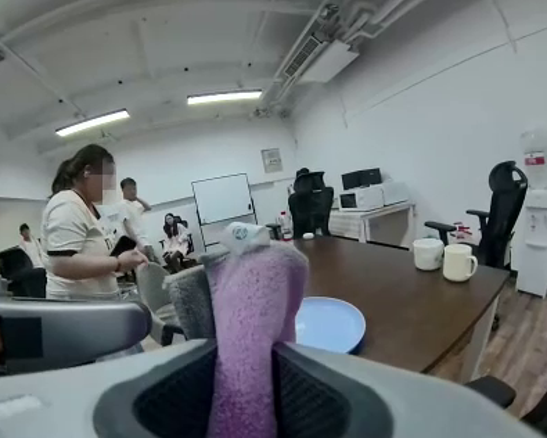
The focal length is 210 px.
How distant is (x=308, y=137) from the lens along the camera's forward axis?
16.319 ft

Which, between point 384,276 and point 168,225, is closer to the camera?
point 384,276

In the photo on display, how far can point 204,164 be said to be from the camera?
462.5 cm

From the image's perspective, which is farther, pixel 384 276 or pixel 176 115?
pixel 176 115

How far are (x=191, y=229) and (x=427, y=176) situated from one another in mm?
4335

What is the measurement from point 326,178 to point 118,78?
14.350ft

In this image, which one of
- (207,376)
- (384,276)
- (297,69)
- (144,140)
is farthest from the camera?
(144,140)

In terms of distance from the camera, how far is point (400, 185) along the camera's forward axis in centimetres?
275.8

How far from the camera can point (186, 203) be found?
4.42m

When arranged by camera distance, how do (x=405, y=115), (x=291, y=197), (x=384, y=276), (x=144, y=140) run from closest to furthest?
(x=384, y=276) < (x=291, y=197) < (x=405, y=115) < (x=144, y=140)

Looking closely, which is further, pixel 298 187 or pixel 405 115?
pixel 405 115

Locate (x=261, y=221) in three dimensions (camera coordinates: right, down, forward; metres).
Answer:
(-0.293, 0.047, 5.009)

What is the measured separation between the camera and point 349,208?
8.698 feet

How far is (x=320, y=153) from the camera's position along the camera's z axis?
4.64m

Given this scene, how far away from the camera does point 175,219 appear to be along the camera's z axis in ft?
13.32

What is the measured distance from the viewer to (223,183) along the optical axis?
4.55 meters

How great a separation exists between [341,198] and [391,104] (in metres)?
1.64

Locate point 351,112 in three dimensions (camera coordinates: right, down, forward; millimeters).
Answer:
(1411, -1886, 3572)

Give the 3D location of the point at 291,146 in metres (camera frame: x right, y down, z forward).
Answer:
(0.495, -1.908, 5.481)

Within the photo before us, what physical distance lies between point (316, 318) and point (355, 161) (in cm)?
372.9

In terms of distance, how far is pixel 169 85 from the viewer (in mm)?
3206

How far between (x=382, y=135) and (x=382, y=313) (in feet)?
10.83

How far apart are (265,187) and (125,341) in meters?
5.10
